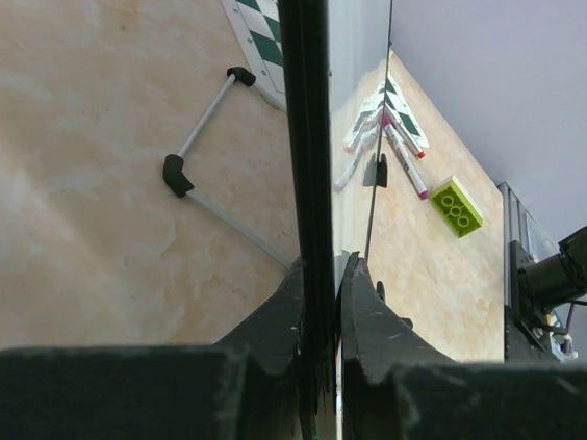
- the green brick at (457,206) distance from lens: 21 inches
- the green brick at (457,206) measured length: 3 inches
